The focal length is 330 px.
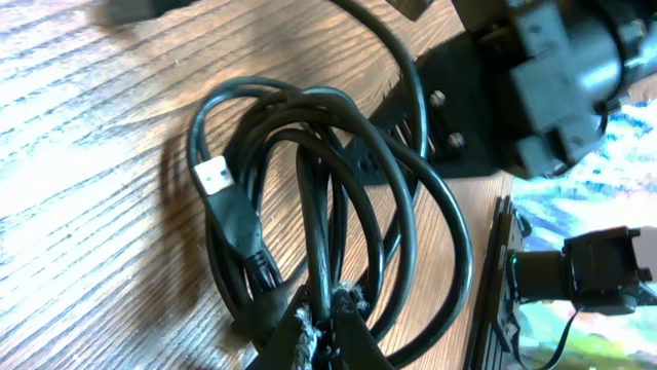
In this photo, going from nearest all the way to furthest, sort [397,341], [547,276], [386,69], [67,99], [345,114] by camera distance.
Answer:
[345,114]
[67,99]
[397,341]
[386,69]
[547,276]

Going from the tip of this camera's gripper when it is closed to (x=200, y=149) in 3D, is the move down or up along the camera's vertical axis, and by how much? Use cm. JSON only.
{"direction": "up", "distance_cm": 5.1}

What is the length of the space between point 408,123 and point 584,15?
0.280 feet

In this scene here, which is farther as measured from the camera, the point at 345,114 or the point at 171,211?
the point at 171,211

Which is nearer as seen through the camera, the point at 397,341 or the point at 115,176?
the point at 115,176

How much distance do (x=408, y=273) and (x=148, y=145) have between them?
12.4 centimetres

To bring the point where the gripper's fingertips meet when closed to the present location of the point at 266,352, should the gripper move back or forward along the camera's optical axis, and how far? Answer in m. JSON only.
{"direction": "back", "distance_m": 0.036}

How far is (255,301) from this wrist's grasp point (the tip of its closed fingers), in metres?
0.056

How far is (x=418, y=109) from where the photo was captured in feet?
0.435

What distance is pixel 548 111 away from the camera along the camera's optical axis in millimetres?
128

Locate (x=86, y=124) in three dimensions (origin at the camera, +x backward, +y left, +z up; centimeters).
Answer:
(-13.2, 9.7, 2.4)

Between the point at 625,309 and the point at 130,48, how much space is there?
48.3 centimetres

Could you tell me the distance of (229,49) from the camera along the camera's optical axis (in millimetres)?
191

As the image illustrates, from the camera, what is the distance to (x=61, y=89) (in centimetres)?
12.7

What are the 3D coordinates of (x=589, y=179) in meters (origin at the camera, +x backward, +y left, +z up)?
(-0.879, -0.693, 0.017)

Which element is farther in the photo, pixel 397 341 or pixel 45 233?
pixel 397 341

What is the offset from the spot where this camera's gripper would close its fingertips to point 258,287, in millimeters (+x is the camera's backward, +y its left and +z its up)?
(-45, 29, -9)

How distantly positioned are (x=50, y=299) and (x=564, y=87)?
0.202 m

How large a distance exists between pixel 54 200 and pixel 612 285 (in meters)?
0.461

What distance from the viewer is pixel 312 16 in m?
0.256

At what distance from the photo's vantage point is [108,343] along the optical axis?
126 mm

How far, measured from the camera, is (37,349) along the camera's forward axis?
0.111m

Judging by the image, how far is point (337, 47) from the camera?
27.5 cm

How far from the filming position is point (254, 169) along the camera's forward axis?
0.447ft

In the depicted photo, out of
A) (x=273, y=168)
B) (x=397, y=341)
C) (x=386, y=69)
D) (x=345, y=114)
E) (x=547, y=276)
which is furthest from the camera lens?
(x=547, y=276)

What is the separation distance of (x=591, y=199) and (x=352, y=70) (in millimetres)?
934

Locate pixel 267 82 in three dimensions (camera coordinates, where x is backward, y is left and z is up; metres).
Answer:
(-0.200, 0.037, 0.062)
